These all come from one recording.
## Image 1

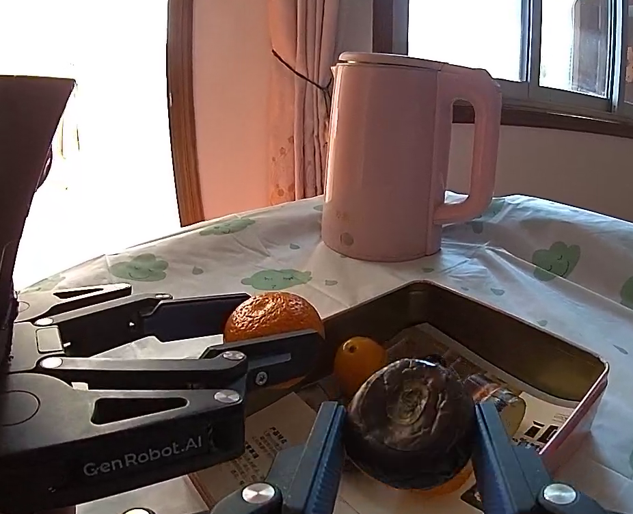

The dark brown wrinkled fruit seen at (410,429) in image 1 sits 98 millimeters from the camera.
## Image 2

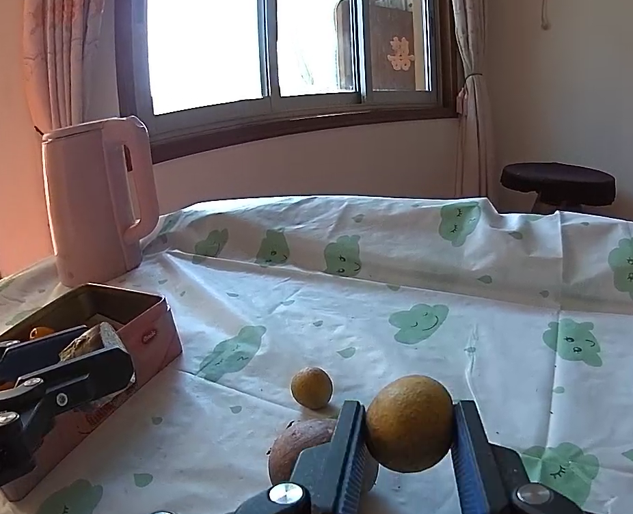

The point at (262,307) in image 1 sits 184 millimeters from the camera.
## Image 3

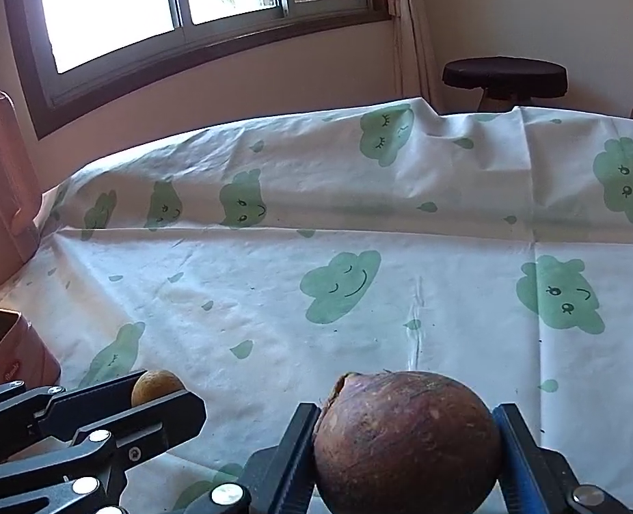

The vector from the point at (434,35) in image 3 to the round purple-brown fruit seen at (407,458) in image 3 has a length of 2558 millimeters.
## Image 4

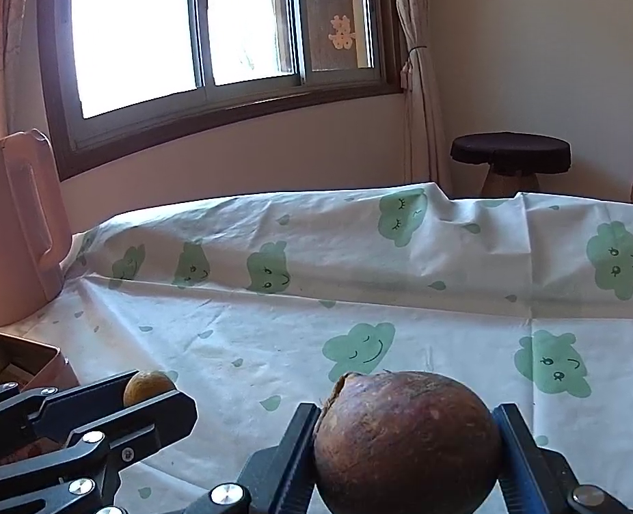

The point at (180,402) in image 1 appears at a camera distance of 104 millimeters.
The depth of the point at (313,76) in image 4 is 1833 millimeters.
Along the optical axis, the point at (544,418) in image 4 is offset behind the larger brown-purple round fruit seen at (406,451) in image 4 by 98 millimeters.
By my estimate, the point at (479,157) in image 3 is 262 millimeters from the camera.
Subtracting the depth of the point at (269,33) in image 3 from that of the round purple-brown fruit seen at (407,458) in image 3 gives -1429 millimeters.
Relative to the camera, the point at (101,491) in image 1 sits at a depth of 84 millimeters.
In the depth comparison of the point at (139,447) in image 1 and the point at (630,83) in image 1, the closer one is the point at (139,447) in image 1.
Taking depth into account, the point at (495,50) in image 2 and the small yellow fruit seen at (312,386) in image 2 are 2615 millimeters apart.
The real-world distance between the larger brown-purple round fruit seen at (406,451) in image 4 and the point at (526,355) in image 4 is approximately 184 millimeters.
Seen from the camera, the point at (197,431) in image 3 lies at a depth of 148 millimeters.
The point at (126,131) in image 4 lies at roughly 1235 millimeters from the camera.
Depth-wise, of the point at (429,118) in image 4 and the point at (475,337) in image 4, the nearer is the point at (475,337) in image 4.
